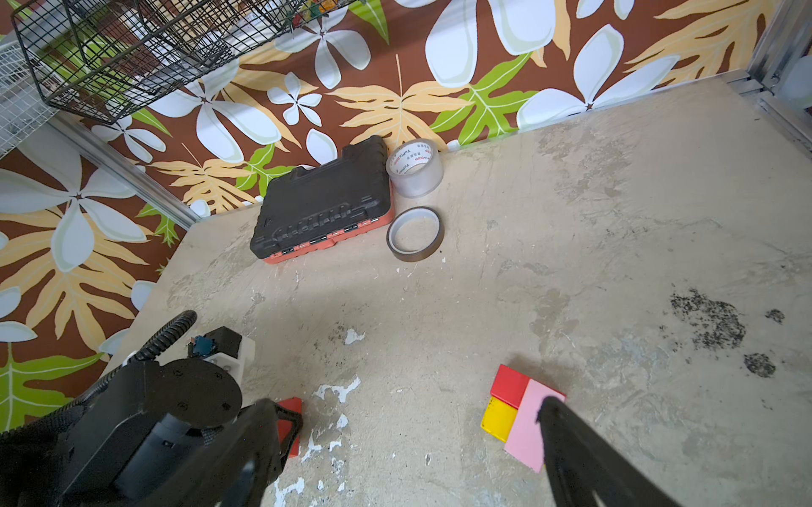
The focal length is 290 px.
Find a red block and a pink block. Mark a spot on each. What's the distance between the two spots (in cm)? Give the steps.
Red block: at (508, 386), depth: about 27.2 cm
Pink block: at (522, 446), depth: about 23.4 cm
Difference across the image: about 2.9 cm
Depth difference = 27.2 - 23.4 = 3.8 cm
Total distance = sqrt(difference across the image^2 + depth difference^2) = sqrt(2.9^2 + 3.8^2) = 4.8 cm
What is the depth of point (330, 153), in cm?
61.2
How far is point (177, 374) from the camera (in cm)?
19.0
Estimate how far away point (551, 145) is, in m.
0.459
